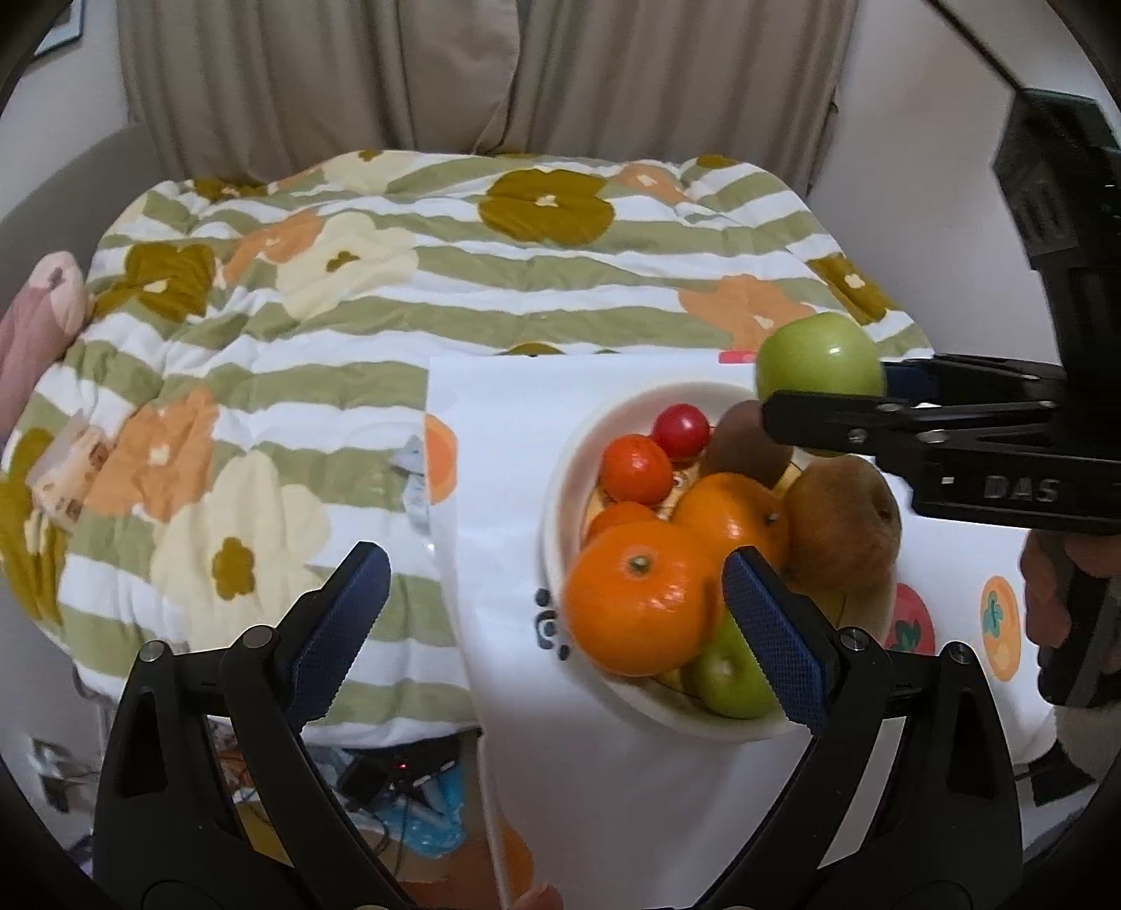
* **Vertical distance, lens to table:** 198 millimeters
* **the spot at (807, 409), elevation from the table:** 120 millimeters
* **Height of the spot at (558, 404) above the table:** 0 millimeters
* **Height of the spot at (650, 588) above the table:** 75 millimeters
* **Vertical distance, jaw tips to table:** 77 millimeters
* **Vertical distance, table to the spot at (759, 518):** 61 millimeters
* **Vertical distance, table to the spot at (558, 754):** 0 millimeters
